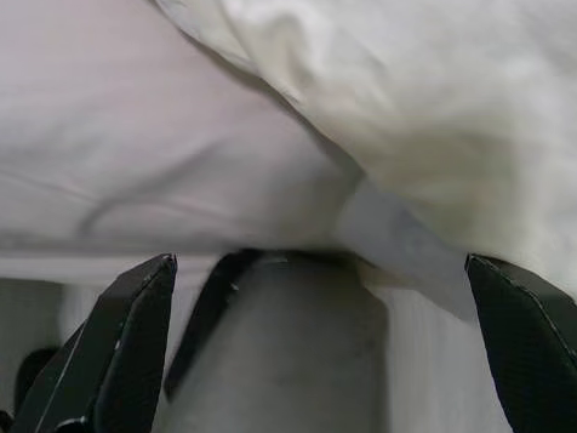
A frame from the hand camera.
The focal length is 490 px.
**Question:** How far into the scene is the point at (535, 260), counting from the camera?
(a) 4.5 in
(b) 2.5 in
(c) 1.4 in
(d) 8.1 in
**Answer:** a

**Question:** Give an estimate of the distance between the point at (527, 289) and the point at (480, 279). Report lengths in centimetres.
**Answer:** 1.7 cm.

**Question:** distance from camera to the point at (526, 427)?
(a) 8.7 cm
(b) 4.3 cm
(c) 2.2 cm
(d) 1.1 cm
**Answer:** a

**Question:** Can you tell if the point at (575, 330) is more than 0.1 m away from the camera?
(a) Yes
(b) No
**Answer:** b

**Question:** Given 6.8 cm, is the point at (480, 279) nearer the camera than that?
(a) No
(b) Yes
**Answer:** a

